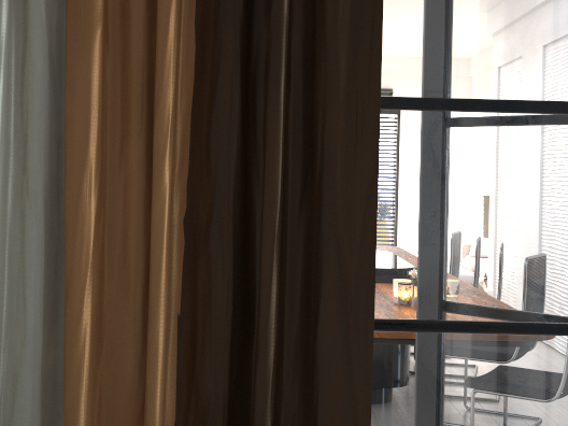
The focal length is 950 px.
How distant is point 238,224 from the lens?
6.19 ft

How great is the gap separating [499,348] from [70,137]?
1.09 metres

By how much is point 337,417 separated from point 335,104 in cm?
59

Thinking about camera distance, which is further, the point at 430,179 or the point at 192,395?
the point at 430,179

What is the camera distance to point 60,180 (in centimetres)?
194

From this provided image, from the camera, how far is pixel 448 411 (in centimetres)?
223

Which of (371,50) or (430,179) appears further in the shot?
(430,179)

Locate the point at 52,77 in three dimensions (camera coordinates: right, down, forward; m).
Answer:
(-0.47, -0.27, 1.91)

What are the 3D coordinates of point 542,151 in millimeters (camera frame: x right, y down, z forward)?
(601, -144, 2214)

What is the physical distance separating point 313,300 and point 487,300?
1.83 ft

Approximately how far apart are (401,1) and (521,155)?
0.45 metres

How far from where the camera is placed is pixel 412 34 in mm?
2198

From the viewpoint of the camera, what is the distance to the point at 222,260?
6.15 ft

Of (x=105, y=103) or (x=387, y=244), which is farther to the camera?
(x=387, y=244)

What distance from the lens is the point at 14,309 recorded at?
1920 mm

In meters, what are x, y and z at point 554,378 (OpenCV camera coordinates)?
(0.63, 0.38, 2.23)

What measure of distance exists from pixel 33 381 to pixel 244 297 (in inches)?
17.7

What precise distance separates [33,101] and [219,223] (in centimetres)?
45

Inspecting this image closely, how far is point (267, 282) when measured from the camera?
6.01 feet

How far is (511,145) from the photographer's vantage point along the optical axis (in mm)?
2211

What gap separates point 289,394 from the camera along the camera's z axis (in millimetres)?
1889
